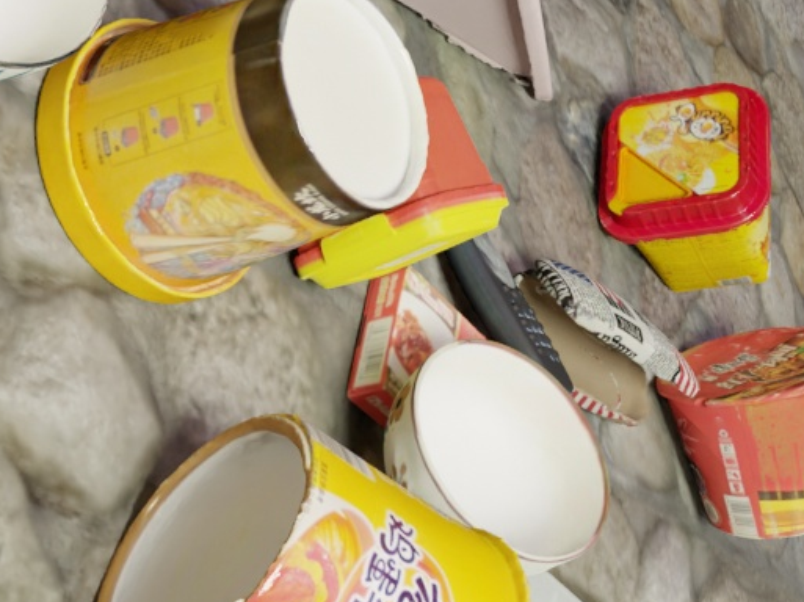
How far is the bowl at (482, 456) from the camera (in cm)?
66.7
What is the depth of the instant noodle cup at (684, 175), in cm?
99.6
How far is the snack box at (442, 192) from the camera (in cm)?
67.7
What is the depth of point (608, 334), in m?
0.823
